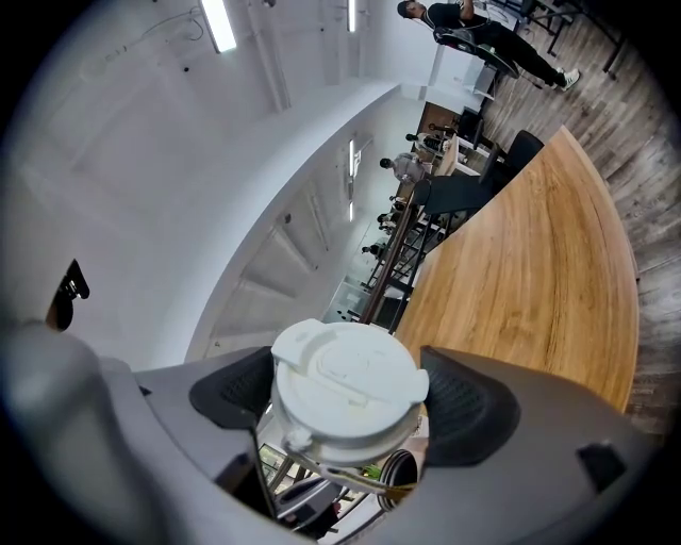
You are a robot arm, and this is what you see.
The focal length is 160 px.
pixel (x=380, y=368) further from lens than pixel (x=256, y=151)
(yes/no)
No.
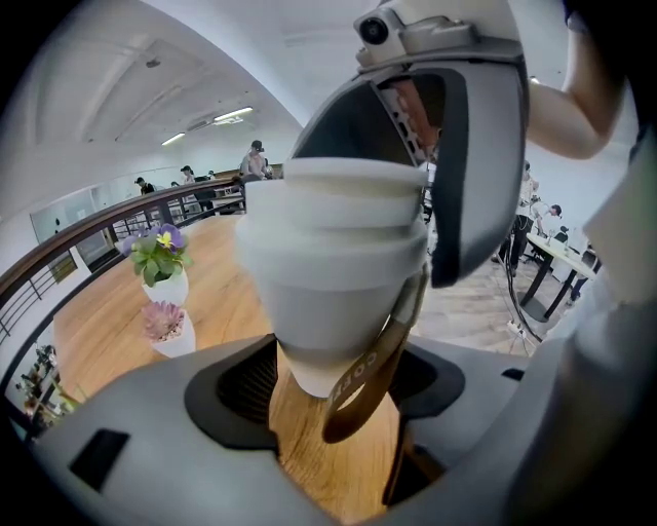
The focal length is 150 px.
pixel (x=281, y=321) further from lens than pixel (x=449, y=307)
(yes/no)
No.
